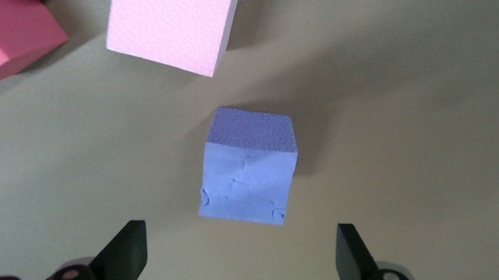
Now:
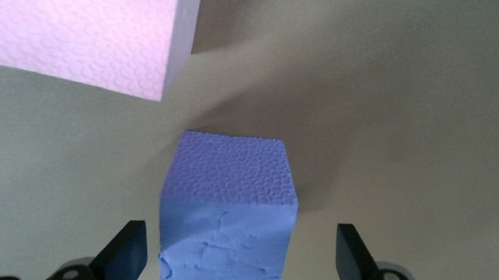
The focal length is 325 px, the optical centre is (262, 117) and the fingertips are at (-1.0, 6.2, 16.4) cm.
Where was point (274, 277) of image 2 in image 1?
[280, 209]
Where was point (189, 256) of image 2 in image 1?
[221, 188]
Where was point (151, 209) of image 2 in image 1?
[190, 166]
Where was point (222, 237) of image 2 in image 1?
[245, 175]
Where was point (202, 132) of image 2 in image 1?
[231, 108]
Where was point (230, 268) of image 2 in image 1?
[250, 200]
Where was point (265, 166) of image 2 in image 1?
[276, 130]
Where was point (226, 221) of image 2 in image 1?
[248, 163]
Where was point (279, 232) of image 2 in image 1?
[284, 173]
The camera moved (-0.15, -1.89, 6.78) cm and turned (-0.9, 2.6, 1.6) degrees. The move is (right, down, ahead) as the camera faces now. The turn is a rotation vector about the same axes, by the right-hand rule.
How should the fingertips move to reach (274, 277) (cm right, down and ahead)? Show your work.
Same point in image 1: (280, 209)
Lens distortion: small
With the camera's turn undone = (280, 209) rotated by (0.9, -2.6, -1.6) degrees = (268, 203)
Disparity in y = 203 - 277 = -74 px
Pixels from centre = 203 - 117 = 86 px
Depth = (focal length × move down - pixels from centre × move ahead) / disparity = (325 × (-1.89) - 86 × 6.78) / (-74) = (-614.25 - 583.08) / (-74) = -1197.33 / (-74) = 16.2 cm
Right of the camera = (x - centre x) × depth / focal length = (274 - 262) × 16.2 / 325 = 0.6 cm
Down from the camera = (y - centre y) × depth / focal length = (277 - 117) × 16.2 / 325 = 8.0 cm
From the fingertips = (right, down, depth) - fingertips = (0.6, 8.0, 16.2) - (-1.0, 6.2, 16.4) = (1.6, 1.8, -0.2) cm
Would the fingertips close on that exact spot? no
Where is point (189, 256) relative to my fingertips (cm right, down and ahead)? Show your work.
Same point in image 1: (221, 188)
Lens distortion: small
With the camera's turn undone = (221, 188) rotated by (0.9, -2.6, -1.6) degrees = (208, 184)
Disparity in y = 184 - 256 = -72 px
Pixels from centre = 184 - 117 = 67 px
Depth = (focal length × move down - pixels from centre × move ahead) / disparity = (325 × (-1.89) - 67 × 6.78) / (-72) = (-614.25 - 454.26) / (-72) = -1068.51 / (-72) = 14.8 cm
Right of the camera = (x - centre x) × depth / focal length = (189 - 262) × 14.8 / 325 = -3.3 cm
Down from the camera = (y - centre y) × depth / focal length = (256 - 117) × 14.8 / 325 = 6.3 cm
From the fingertips = (right, down, depth) - fingertips = (-3.3, 6.3, 14.8) - (-1.0, 6.2, 16.4) = (-2.3, 0.1, -1.6) cm
Would the fingertips close on that exact spot? maybe
